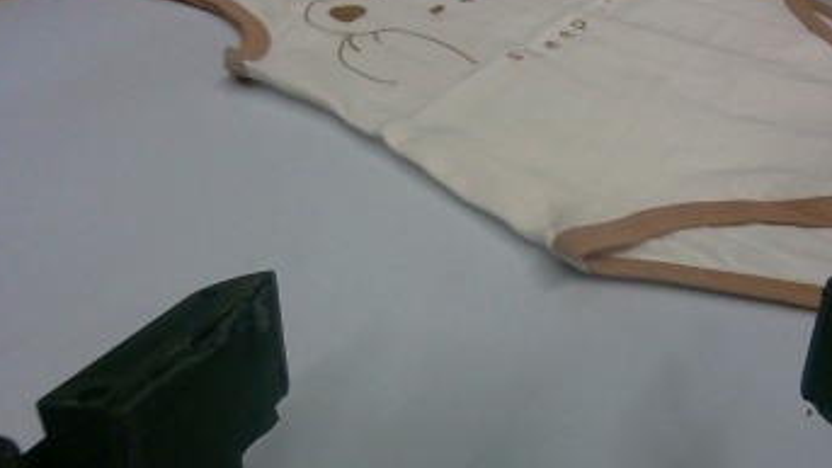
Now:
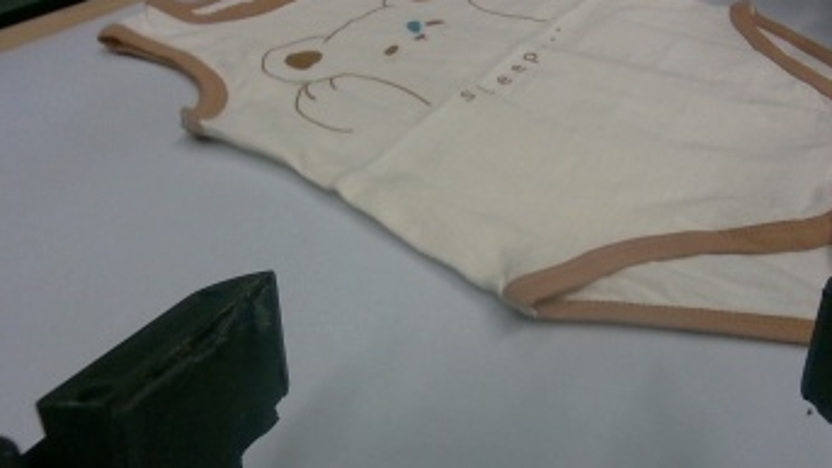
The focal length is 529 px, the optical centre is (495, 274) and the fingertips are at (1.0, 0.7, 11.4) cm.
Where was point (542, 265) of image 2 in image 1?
[591, 221]
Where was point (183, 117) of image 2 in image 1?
[225, 58]
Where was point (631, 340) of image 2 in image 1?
[683, 302]
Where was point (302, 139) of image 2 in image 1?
[345, 87]
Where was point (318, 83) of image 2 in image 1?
[363, 36]
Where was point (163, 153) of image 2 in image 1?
[203, 94]
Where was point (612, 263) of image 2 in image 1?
[663, 225]
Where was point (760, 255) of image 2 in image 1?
[816, 228]
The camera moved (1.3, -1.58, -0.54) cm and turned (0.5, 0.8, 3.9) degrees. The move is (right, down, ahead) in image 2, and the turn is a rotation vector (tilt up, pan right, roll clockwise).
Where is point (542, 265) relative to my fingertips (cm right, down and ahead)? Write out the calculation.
Same point in image 1: (591, 221)
Lens distortion: small
Without the rotation = (591, 221) rotated by (-0.5, -0.8, -3.9) degrees = (580, 220)
Shift in y = 220 - 265 = -45 px
Pixels from centre = 220 - 274 = -54 px
Depth = (focal length * move down - pixels from centre * move ahead) / shift = (529 * (-1.58) - (-54) * (-0.54)) / (-45) = (-835.82 - 29.16) / (-45) = -864.98 / (-45) = 19.2 cm
Right of the camera = (x - centre x) * depth / focal length = (542 - 495) * 19.2 / 529 = 1.7 cm
Down from the camera = (y - centre y) * depth / focal length = (265 - 274) * 19.2 / 529 = -0.3 cm
From the fingertips = (right, down, depth) - fingertips = (1.7, -0.3, 19.2) - (1.0, 0.7, 11.4) = (0.7, -1.0, 7.8) cm
Between the fingers? no
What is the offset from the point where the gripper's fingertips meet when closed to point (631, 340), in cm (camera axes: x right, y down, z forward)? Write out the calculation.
Same point in image 1: (683, 302)
Lens distortion: small
Without the rotation = (683, 302) rotated by (-0.5, -0.8, -3.9) degrees = (676, 294)
Shift in y = 294 - 340 = -46 px
Pixels from centre = 294 - 274 = 20 px
Depth = (focal length * move down - pixels from centre * move ahead) / shift = (529 * (-1.58) - 20 * (-0.54)) / (-46) = (-835.82 - (-10.8)) / (-46) = -825.02 / (-46) = 17.9 cm
Right of the camera = (x - centre x) * depth / focal length = (631 - 495) * 17.9 / 529 = 4.6 cm
Down from the camera = (y - centre y) * depth / focal length = (340 - 274) * 17.9 / 529 = 2.2 cm
From the fingertips = (right, down, depth) - fingertips = (4.6, 2.2, 17.9) - (1.0, 0.7, 11.4) = (3.6, 1.5, 6.5) cm
Between the fingers? no
